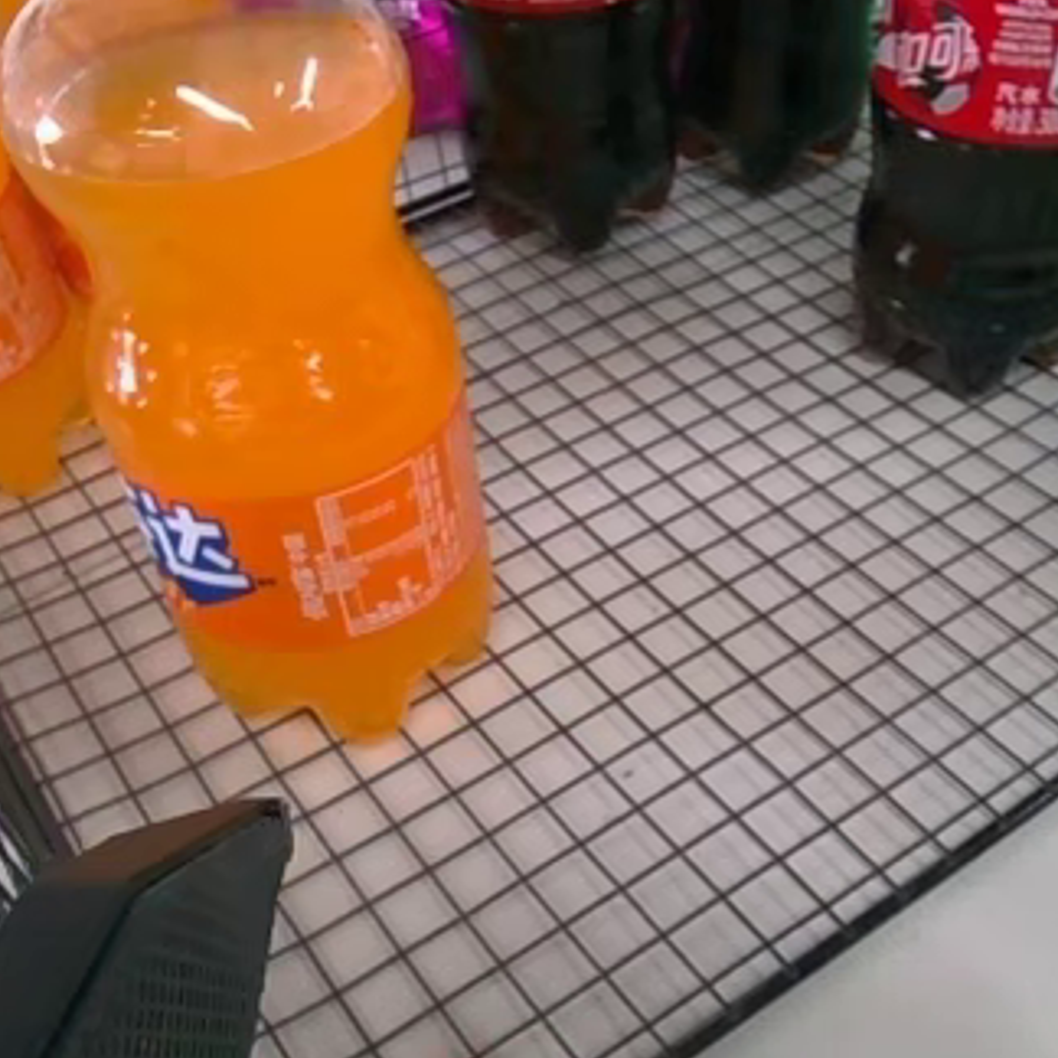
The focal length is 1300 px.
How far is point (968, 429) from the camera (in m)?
0.315
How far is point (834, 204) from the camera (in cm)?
38.6
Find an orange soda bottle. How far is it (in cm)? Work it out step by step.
Pixel: (256, 377)
Edges: (90, 372), (426, 265)
Span in the image = √((426 - 90)² + (372 - 265)²) = 353 px
Real span ≈ 5.6 cm
Distance = focal length × real span / span in the image = 1300 × 5.6 / 353 = 20.6 cm
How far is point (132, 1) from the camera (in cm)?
16.8
